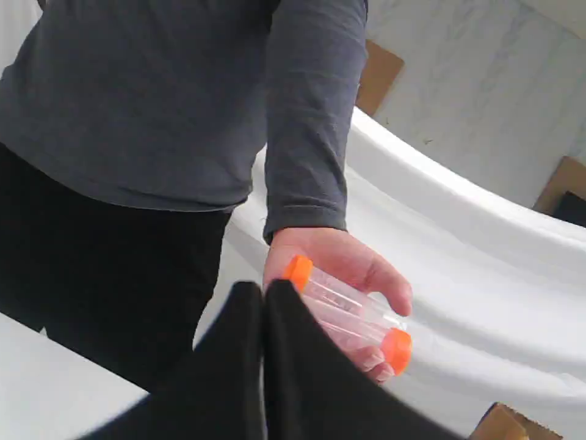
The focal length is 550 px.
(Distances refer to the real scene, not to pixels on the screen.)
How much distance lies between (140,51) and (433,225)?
31.11 inches

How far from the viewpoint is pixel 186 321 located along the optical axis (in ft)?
2.621

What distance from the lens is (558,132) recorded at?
5463mm

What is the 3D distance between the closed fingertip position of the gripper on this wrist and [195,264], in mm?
661

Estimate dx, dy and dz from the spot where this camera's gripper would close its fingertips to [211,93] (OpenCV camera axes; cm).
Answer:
(-9.3, -17.7, 53.7)

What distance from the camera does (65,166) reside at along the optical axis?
686 mm

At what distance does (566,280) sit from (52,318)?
1072mm

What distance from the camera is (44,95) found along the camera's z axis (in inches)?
26.24

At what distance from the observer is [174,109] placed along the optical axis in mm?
659

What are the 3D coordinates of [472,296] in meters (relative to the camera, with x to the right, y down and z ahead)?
(0.397, 0.168, 1.268)

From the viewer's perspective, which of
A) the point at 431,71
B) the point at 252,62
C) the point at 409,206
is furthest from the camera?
the point at 431,71

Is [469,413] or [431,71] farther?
[431,71]

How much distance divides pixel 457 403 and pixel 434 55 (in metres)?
4.439

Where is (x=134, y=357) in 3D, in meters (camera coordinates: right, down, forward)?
(-0.226, 0.196, 0.787)

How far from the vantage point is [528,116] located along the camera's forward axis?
540.9 centimetres

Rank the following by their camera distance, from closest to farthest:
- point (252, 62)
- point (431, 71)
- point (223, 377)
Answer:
point (223, 377) < point (252, 62) < point (431, 71)

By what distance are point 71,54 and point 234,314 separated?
0.639 meters

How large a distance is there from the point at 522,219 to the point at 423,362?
0.381m

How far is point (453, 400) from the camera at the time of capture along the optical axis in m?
1.341

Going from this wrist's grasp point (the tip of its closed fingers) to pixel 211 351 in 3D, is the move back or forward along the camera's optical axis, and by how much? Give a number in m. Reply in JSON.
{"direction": "back", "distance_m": 0.036}

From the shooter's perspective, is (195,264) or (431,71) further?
(431,71)

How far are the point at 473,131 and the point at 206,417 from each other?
18.737 feet

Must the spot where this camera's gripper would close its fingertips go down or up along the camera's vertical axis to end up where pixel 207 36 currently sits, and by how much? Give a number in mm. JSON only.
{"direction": "up", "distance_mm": 238}

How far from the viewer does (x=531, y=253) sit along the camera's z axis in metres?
1.246

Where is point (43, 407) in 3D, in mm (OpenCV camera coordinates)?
(-247, 185, 545)

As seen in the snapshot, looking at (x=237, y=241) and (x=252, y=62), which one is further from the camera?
(x=237, y=241)

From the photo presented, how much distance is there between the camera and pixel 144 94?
0.649 meters
